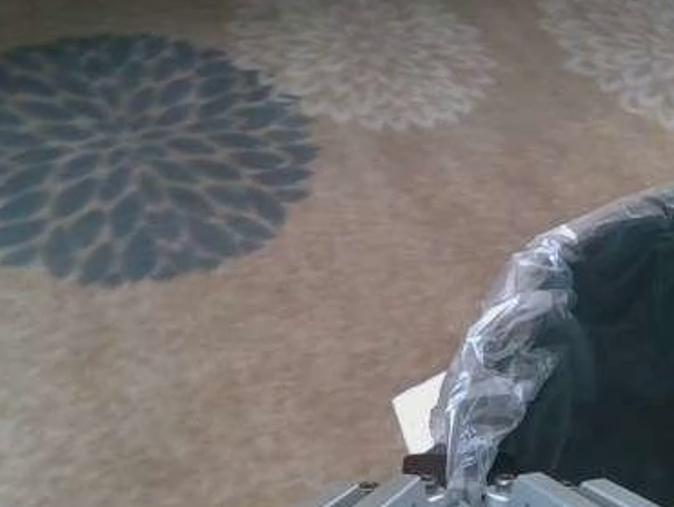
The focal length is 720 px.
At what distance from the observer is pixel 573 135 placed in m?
0.869

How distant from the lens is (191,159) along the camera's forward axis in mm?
754

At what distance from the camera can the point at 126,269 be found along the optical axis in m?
0.651

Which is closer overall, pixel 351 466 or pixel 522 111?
pixel 351 466

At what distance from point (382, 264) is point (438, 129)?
0.227 meters

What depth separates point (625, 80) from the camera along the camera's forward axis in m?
0.969

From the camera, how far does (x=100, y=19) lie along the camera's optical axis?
0.891m

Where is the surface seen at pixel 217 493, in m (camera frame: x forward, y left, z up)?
(0.524, 0.086, -0.175)

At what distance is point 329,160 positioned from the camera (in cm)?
77.9

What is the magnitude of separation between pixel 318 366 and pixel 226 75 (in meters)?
0.403

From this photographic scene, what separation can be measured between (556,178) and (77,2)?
1.978 feet

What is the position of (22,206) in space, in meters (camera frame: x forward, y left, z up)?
(0.684, 0.280, 0.041)

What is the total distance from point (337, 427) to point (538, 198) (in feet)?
1.211

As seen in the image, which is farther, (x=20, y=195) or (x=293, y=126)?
(x=293, y=126)

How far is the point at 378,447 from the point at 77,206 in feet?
1.176

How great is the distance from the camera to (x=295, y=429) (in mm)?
564

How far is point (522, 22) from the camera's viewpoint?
3.385 feet

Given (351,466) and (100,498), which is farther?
(351,466)

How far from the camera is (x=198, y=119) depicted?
79.7 centimetres

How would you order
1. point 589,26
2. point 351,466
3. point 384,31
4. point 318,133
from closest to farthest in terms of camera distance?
point 351,466 < point 318,133 < point 384,31 < point 589,26

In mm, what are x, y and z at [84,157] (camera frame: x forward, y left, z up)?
(737, 243, 92)

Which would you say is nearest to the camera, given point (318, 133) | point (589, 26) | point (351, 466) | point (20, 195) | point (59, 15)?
point (351, 466)

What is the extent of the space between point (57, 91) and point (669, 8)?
3.031 ft
